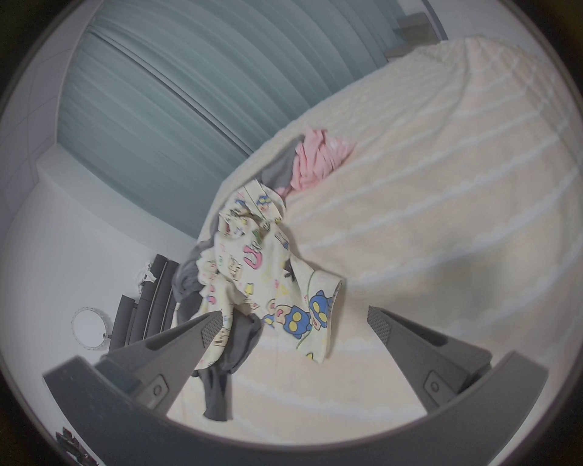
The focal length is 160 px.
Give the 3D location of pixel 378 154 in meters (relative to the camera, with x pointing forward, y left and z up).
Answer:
(0.272, -0.175, 0.157)

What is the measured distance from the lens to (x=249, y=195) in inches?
15.24

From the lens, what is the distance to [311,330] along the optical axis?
18.4 cm

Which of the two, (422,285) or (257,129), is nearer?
(422,285)

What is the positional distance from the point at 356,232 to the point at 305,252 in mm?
91

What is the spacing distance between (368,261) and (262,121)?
1283mm

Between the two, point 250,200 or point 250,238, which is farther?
point 250,200

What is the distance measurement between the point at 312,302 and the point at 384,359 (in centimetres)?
10.4

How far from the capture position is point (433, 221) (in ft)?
0.505

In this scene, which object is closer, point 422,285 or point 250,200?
point 422,285

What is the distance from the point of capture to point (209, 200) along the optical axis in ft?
5.359

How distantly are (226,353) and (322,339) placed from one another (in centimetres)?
19.6

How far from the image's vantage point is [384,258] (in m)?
0.178

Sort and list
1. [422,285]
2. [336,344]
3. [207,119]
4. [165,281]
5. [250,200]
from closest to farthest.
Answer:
[422,285]
[336,344]
[250,200]
[207,119]
[165,281]

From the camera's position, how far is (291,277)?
0.762ft

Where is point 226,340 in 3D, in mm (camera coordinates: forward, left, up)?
(234, 115, -192)

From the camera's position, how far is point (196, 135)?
1062 mm

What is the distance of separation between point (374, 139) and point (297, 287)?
1.161 ft

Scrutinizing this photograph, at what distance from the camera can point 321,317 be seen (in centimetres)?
17.0

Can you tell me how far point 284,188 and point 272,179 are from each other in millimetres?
40

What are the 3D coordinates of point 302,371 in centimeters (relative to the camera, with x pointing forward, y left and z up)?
(16.4, -1.4, -18.1)

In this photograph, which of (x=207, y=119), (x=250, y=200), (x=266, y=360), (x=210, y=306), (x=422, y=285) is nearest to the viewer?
(x=422, y=285)

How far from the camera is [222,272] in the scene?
0.298 meters
